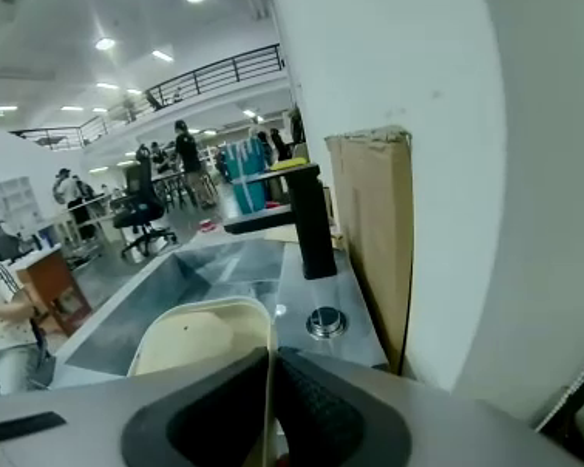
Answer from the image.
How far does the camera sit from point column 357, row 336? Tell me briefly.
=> 10.0 inches, roughly.
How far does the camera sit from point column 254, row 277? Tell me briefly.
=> 25.3 inches, roughly.
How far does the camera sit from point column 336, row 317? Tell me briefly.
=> 11.1 inches, roughly.
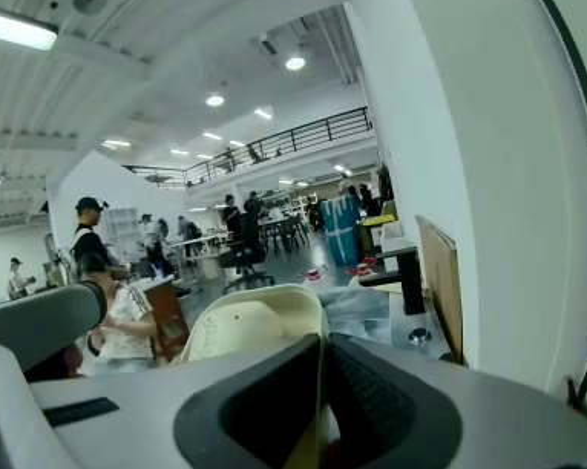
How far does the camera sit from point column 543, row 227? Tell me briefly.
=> 8.6 inches, roughly.
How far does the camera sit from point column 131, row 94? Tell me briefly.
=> 79.5 inches, roughly.
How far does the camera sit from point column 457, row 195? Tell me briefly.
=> 11.9 inches, roughly.
